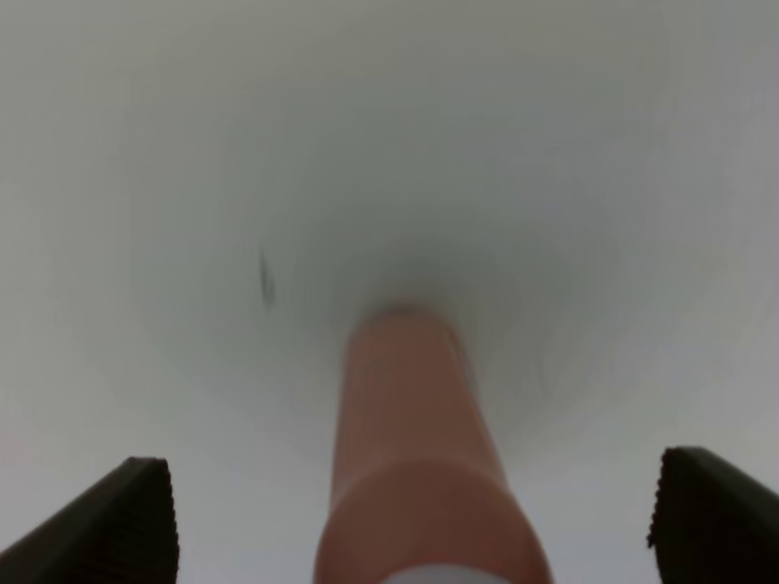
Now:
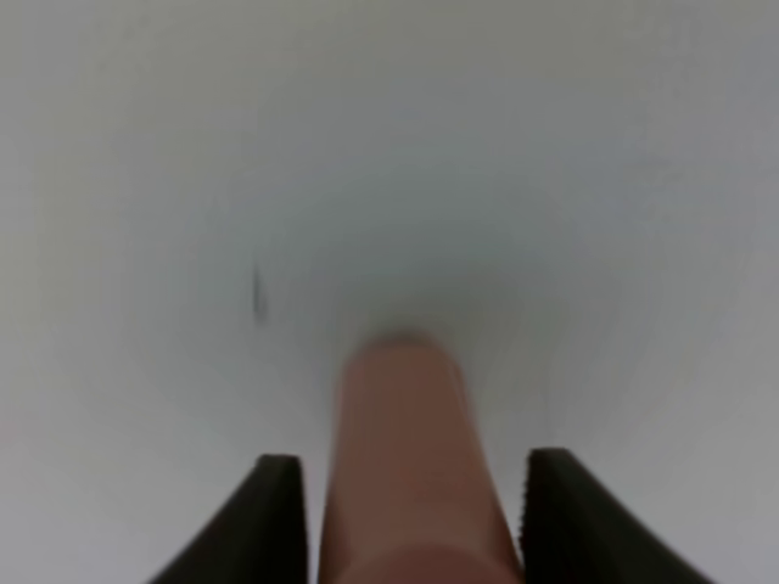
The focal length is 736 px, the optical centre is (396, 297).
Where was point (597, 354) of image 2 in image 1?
[584, 315]
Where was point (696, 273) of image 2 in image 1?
[672, 231]
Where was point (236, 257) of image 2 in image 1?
[242, 245]
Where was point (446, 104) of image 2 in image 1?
[425, 89]
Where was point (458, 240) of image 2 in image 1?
[446, 215]
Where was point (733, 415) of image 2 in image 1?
[718, 364]
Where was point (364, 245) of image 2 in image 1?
[359, 226]
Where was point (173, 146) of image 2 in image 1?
[177, 146]
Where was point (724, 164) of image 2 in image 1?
[690, 127]
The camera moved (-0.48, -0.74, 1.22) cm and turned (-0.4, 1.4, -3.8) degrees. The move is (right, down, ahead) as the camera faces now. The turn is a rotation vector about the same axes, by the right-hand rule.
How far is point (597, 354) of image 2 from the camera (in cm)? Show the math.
Same point in image 1: (584, 315)
Lens distortion: small
Corrected for the turn = (584, 315) rotated by (0.4, -1.4, 3.8) degrees = (564, 322)
Disparity in x = 564 - 597 = -33 px
Pixels from centre = 564 - 396 = 168 px
Depth = (focal length * move right - pixels from centre * move ahead) / disparity = (736 * (-0.48) - 168 * 1.22) / (-33) = (-353.28 - 204.96) / (-33) = -558.24 / (-33) = 16.9 cm
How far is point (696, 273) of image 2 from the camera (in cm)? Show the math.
Same point in image 1: (672, 231)
Lens distortion: small
Corrected for the turn = (672, 231) rotated by (0.4, -1.4, 3.8) degrees = (656, 244)
Disparity in x = 656 - 696 = -40 px
Pixels from centre = 656 - 396 = 260 px
Depth = (focal length * move right - pixels from centre * move ahead) / disparity = (736 * (-0.48) - 260 * 1.22) / (-40) = (-353.28 - 317.2) / (-40) = -670.48 / (-40) = 16.8 cm
